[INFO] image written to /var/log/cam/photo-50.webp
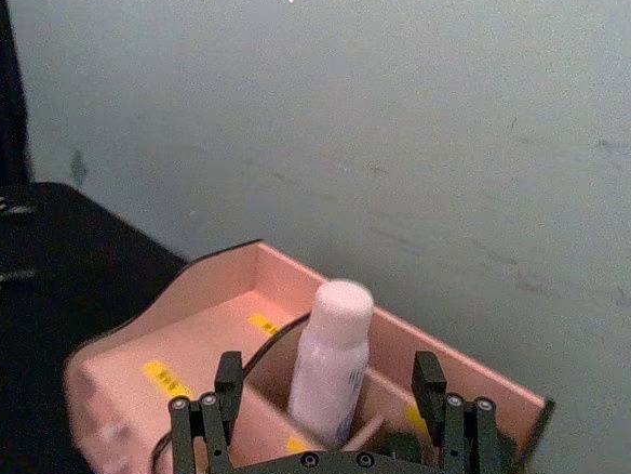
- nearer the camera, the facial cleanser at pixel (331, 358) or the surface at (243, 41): The facial cleanser at pixel (331, 358)
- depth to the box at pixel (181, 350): 34.0 centimeters
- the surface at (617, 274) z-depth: 30.7 centimeters
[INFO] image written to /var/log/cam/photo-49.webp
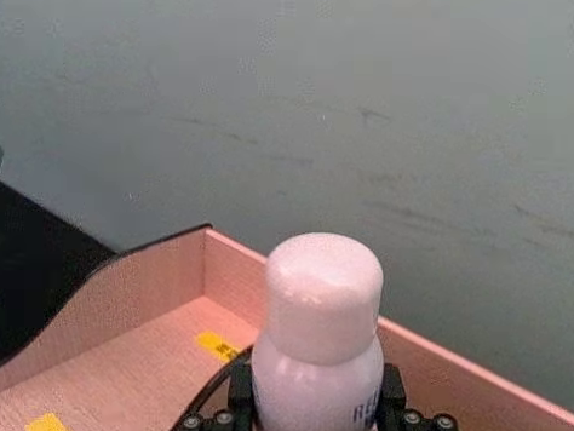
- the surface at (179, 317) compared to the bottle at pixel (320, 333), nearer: The bottle at pixel (320, 333)
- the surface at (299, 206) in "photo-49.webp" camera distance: 37.4 centimeters
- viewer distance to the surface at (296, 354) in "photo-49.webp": 12.9 centimeters
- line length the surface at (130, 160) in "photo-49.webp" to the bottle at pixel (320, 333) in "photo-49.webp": 42.5 centimeters
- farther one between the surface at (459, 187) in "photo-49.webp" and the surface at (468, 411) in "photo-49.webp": The surface at (459, 187) in "photo-49.webp"
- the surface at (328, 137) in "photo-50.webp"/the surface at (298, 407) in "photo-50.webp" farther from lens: The surface at (328, 137) in "photo-50.webp"
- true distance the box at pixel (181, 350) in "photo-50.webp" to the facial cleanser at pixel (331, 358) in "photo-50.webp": 15.0 centimeters
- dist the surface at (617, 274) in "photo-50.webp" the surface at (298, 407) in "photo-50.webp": 24.5 centimeters
